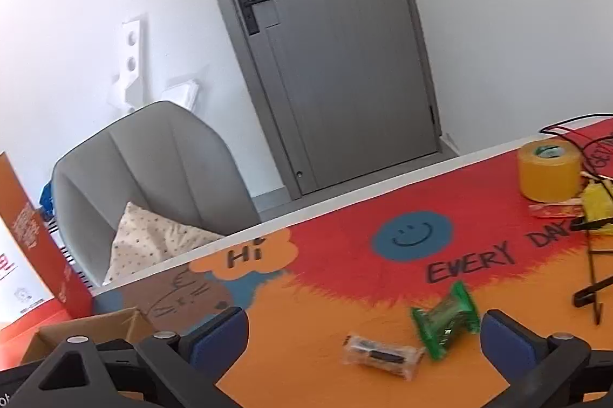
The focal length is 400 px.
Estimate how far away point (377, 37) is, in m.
1.79
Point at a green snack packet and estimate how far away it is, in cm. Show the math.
Position in the image: (454, 316)
Edge pixels: (419, 337), (475, 305)
Size in pixels = sqrt((475 - 419)**2 + (337 - 305)**2) = 64 px
Physical size ~ 5.3 cm
Distance from the camera = focal length * physical size / size in pixels = 400 * 5.3 / 64 = 33.1 cm
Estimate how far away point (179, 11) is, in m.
1.52
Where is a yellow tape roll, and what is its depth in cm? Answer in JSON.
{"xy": [550, 165], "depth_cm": 41.9}
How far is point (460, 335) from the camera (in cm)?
33.1
